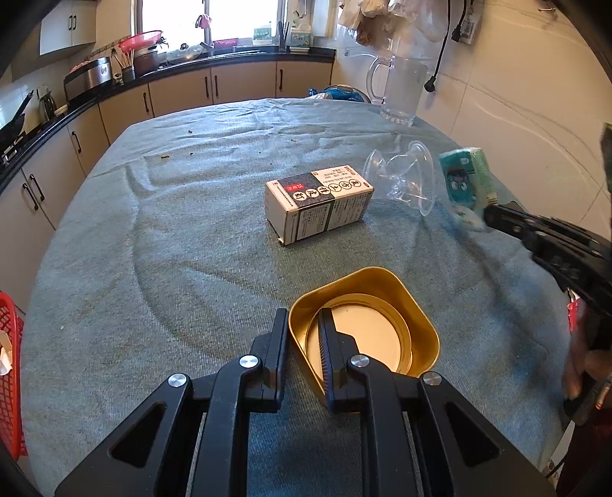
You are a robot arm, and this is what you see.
Find the depth of the white carton. In metres, please.
0.154 meters
Would you say point 227,220 lies more than 0.086 meters from where the camera is?
Yes
Determine the distance from the tissue pack at pixel 465,176 to point 350,55. In metres, please.
1.191 meters
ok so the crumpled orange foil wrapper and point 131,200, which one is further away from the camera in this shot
Not in view
i need the depth for the grey cloth at pixel 191,229
In metres, please.
0.173 meters
